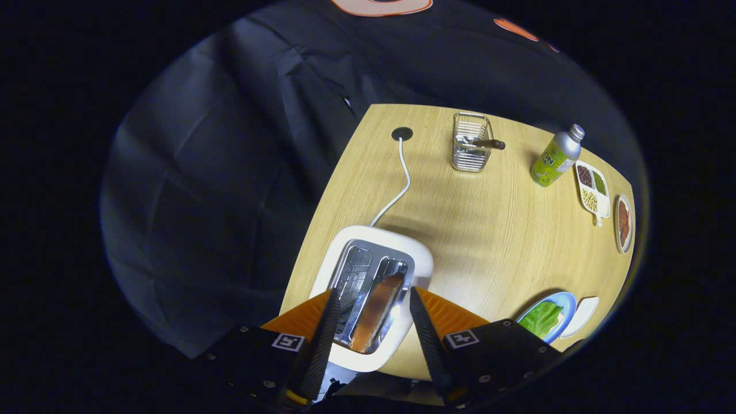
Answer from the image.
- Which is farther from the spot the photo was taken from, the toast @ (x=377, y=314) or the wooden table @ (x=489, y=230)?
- The wooden table lies farther out.
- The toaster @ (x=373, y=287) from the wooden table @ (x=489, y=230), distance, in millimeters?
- It comes to 266 millimeters.
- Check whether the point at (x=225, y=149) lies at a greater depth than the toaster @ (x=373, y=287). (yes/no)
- yes
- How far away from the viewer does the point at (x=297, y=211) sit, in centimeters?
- Roughly 76.6 centimeters.
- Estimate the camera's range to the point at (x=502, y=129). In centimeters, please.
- Close to 37.2 centimeters.
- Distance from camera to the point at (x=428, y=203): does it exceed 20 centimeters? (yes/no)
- yes
